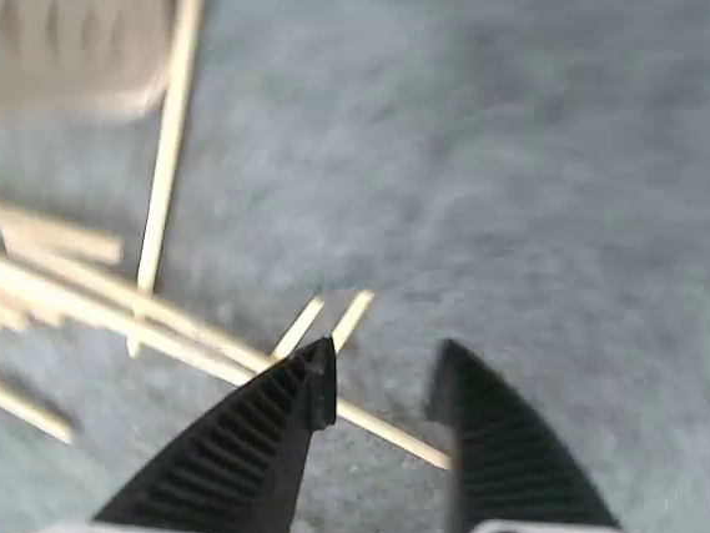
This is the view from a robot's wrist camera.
The camera sees the surface at x=330, y=167 at a depth of 0.20 meters.
The range from the camera to the surface at x=543, y=297 is 0.21 meters.
The camera sees the surface at x=548, y=46 at a depth of 0.18 meters.
From the viewpoint of this photo, the surface at x=293, y=125 is 0.19 meters away.
The camera depth at the surface at x=114, y=136 is 0.20 meters.
In this image, the depth of the surface at x=532, y=278 is roughly 0.21 meters.
